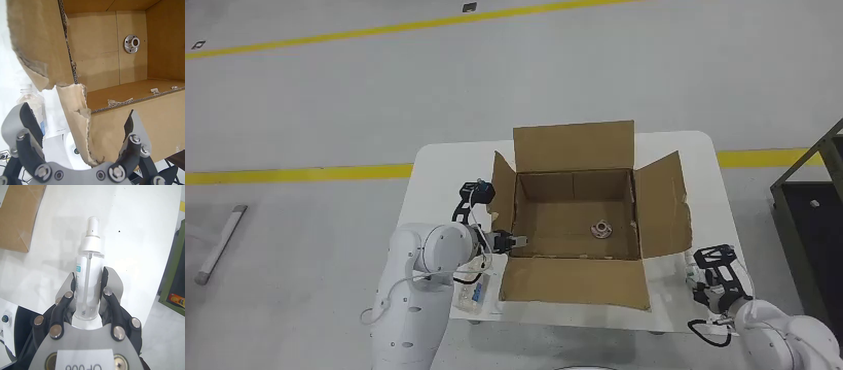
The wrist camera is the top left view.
Question: Any idea how wide the round metal flange @ (131,44) is? Reply in plain English.
Answer: I'd put it at 2.0 in.

